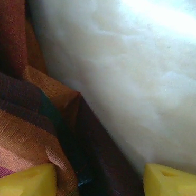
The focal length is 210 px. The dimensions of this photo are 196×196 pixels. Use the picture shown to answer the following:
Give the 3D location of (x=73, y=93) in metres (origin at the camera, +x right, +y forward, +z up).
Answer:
(-0.012, 0.105, 0.002)

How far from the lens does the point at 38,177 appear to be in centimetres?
7.6

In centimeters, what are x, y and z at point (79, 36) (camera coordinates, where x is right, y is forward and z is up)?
(-0.9, 9.8, 2.9)

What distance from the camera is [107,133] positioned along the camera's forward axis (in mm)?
106

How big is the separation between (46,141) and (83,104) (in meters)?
0.029

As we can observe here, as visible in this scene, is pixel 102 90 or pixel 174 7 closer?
pixel 174 7

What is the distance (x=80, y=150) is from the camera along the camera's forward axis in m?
0.105

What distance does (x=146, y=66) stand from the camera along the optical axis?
85mm

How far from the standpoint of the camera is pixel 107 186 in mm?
96

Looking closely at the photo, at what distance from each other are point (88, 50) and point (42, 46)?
0.102 ft

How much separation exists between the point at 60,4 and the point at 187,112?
76 millimetres

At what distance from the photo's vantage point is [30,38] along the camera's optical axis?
4.29 inches

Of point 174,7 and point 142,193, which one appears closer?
point 174,7

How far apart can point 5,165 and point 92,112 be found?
0.048m

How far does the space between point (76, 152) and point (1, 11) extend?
73mm

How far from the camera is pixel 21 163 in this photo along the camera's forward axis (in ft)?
0.293

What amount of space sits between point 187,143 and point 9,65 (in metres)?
0.084

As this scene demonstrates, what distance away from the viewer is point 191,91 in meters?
0.078

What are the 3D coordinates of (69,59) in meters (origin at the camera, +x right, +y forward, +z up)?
(-0.015, 0.106, 0.019)

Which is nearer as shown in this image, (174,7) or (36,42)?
(174,7)

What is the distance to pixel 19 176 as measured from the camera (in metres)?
0.077
